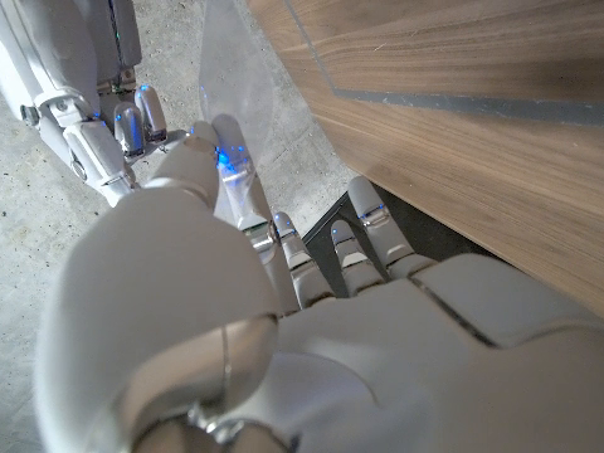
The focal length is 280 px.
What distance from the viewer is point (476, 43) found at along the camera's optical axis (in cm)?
23.8

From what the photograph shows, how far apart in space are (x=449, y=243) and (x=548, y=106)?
321mm

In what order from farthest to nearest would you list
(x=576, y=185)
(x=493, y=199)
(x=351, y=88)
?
1. (x=351, y=88)
2. (x=493, y=199)
3. (x=576, y=185)

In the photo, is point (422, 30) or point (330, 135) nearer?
point (422, 30)

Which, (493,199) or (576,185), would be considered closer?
(576,185)

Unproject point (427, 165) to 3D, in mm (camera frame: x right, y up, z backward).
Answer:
(185, 83, -438)

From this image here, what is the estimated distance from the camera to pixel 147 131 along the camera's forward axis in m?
0.193

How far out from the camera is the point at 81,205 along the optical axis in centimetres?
66.0

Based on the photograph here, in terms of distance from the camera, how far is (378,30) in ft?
1.067

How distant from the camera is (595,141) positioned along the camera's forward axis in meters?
0.214

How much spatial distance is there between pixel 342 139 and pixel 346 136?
0.141ft

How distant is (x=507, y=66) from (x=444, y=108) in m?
0.091

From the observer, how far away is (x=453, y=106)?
307mm

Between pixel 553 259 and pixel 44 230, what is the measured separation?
38.47 inches

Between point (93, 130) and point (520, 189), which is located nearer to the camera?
point (93, 130)

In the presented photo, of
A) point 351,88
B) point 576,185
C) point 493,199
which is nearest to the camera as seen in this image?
point 576,185

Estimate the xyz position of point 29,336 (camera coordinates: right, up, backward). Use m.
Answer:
(-0.773, -0.287, -0.730)

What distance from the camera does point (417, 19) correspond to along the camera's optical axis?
27.0 centimetres

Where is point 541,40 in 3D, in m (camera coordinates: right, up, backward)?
(0.155, 0.111, -0.199)

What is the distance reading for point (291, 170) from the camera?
2.658 feet

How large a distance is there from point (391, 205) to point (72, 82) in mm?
622

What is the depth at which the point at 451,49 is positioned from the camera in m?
0.263

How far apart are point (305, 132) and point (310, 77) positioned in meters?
0.188
